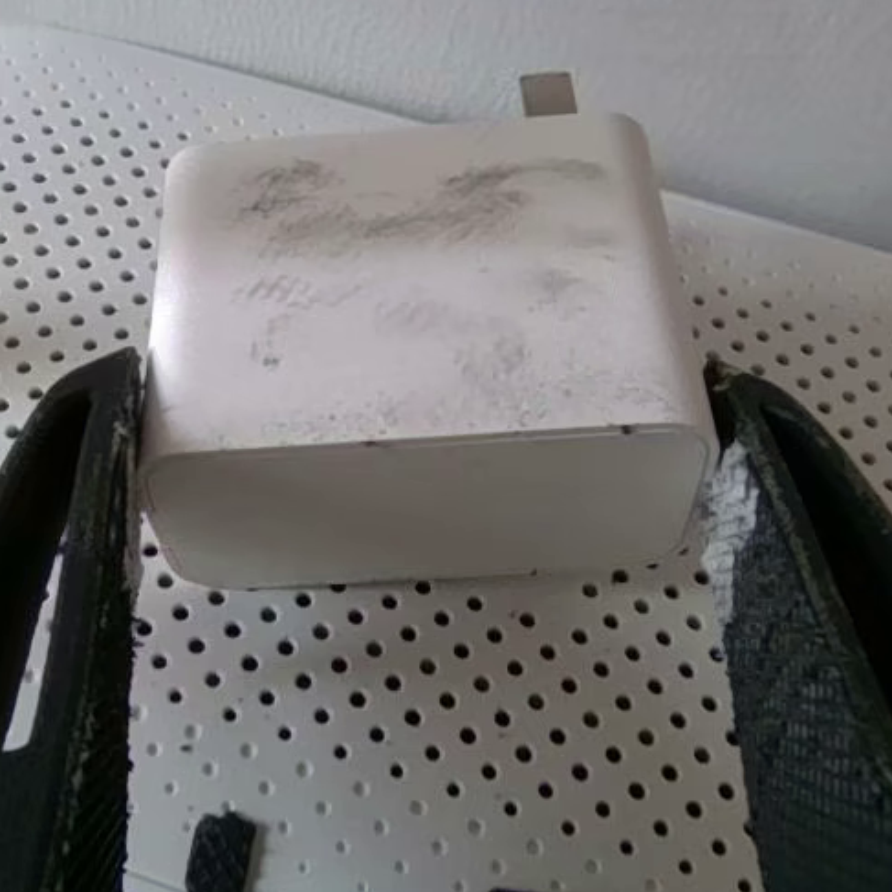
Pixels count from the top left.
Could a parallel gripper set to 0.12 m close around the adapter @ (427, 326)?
Yep
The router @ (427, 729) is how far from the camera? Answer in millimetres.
I'd say 135 mm.
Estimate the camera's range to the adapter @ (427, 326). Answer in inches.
5.1 in, roughly.
